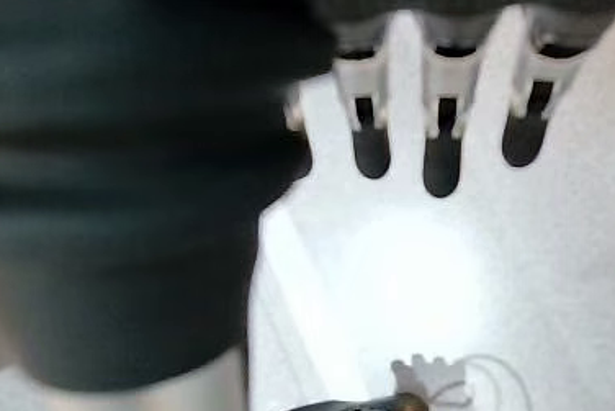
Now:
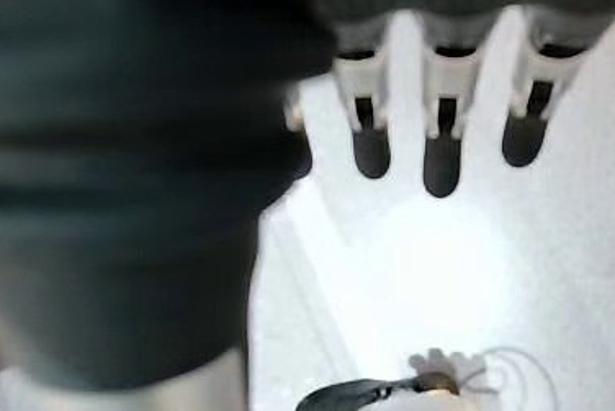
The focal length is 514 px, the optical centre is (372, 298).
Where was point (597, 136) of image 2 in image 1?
[564, 156]
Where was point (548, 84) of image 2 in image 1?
on the gripper
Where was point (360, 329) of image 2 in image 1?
[328, 349]
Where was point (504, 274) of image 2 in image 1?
[473, 292]
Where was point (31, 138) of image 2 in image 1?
on the gripper
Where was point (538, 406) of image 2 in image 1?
out of view
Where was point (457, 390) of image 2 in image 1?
out of view
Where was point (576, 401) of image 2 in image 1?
out of view
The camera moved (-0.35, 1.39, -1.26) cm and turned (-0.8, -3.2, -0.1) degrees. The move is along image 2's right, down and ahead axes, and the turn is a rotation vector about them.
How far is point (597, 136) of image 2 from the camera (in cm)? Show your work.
Match in image 1: (564, 156)
Lens distortion: small
Without the rotation = (564, 156) rotated by (0.8, 3.2, 0.1) degrees = (599, 145)
Shift in y = 145 - 136 = 9 px, too small to triangulate
Depth ~ 61.2 cm
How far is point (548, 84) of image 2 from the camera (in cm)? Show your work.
Match in image 1: it moves with the camera, so can't triangulate
Depth ~ 17.5 cm
